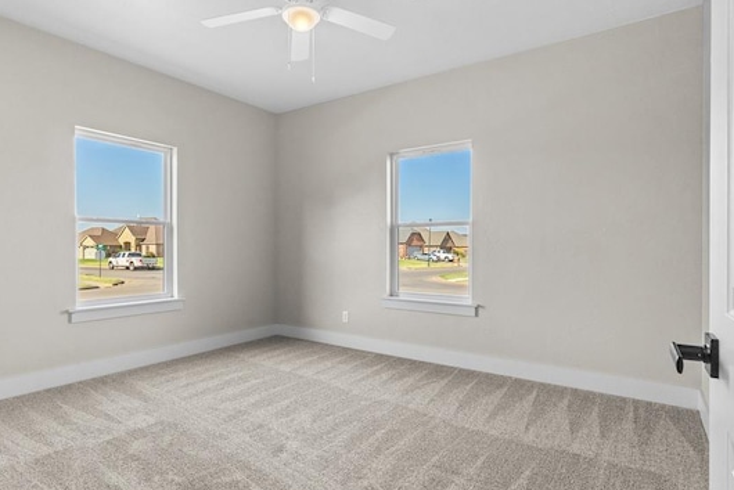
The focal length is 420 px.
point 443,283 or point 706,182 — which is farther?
point 443,283

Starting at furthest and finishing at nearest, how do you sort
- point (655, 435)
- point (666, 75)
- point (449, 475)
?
1. point (666, 75)
2. point (655, 435)
3. point (449, 475)

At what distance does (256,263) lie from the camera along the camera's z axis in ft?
16.6

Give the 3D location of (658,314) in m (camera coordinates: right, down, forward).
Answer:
(2.11, 0.51, 3.11)

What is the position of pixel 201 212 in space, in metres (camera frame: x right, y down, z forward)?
(-1.76, -0.34, 4.41)

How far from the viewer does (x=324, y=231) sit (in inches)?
193

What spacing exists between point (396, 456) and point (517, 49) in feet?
10.8

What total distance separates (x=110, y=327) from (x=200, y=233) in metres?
1.26

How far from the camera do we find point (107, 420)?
2.63 meters

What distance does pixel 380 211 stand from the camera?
4.51 meters

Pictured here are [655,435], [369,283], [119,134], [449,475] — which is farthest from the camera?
[369,283]

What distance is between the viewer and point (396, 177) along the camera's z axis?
451cm

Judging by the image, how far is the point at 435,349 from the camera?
13.4ft

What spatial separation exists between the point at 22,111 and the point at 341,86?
2.75 m

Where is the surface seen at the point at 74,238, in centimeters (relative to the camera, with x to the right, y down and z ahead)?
(-244, -5, 341)

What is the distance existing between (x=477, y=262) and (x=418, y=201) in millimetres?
914

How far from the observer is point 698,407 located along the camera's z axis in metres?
2.89

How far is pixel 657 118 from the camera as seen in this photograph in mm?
3135

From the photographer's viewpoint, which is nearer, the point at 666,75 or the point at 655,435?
the point at 655,435

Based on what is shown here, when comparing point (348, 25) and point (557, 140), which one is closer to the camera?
point (348, 25)

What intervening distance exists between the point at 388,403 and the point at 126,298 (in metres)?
2.66

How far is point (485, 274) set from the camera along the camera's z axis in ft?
12.6

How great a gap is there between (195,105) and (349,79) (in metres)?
1.62
